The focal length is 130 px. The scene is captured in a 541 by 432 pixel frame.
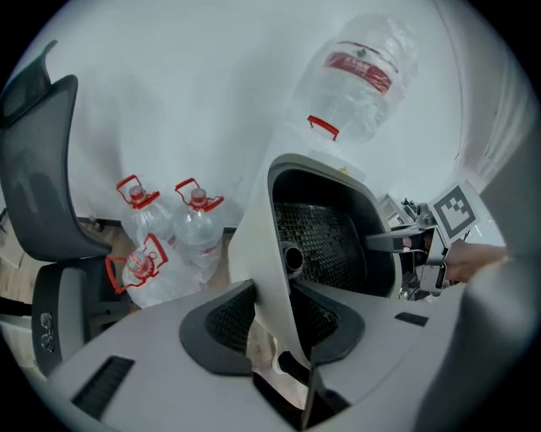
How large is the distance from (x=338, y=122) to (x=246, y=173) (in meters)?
0.450

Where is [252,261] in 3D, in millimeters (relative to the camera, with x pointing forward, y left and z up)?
(110, 16, -40)

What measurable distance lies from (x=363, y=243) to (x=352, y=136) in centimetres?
32.7

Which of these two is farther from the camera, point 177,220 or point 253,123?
point 177,220

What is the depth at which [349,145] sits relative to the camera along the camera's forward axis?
35.6 cm

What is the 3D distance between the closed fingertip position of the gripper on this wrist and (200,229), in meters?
0.536

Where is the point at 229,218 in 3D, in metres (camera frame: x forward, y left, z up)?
(0.819, 0.268, -0.008)

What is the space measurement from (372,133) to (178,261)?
800 millimetres

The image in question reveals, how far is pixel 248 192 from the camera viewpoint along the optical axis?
27.79 inches

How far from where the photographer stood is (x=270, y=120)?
43.5 centimetres

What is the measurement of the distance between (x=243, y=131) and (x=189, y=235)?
507mm

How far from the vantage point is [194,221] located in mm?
517

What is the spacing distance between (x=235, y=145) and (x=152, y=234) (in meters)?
0.451

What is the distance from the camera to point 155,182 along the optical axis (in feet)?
1.573

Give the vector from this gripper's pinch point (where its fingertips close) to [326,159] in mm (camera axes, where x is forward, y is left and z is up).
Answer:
(194, -142, 208)

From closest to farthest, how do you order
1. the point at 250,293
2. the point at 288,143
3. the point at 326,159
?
the point at 250,293 → the point at 326,159 → the point at 288,143

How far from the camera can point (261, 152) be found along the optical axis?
54.0 centimetres

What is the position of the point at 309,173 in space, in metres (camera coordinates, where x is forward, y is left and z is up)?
(0.139, -0.046, 0.050)

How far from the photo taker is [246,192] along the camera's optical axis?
70.2 centimetres

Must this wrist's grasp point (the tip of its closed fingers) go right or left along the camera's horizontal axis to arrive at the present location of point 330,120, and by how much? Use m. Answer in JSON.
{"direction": "right", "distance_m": 0.169}

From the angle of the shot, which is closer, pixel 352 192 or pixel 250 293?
pixel 250 293

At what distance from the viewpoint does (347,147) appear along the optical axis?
0.366 m

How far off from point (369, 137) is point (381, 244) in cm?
35.5

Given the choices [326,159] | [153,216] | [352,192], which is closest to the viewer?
[352,192]

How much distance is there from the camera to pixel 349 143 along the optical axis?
0.350m

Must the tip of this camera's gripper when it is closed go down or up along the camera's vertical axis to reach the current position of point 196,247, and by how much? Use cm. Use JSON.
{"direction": "down", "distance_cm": 9.3}

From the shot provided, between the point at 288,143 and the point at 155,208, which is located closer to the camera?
the point at 288,143
